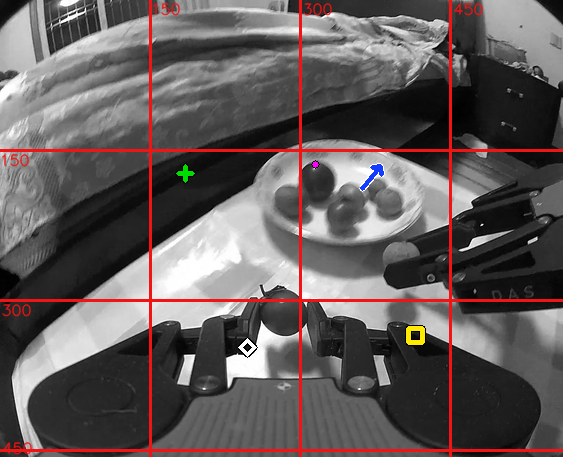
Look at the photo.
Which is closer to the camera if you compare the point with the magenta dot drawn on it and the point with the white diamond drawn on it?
The point with the white diamond drawn on it.
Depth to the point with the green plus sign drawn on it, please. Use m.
0.262 meters.
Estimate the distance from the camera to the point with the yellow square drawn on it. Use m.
0.082 meters.
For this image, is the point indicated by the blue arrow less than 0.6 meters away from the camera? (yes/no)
Yes.
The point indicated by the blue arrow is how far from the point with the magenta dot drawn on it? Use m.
0.096 meters.
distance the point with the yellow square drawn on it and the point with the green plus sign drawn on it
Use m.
0.261 meters.
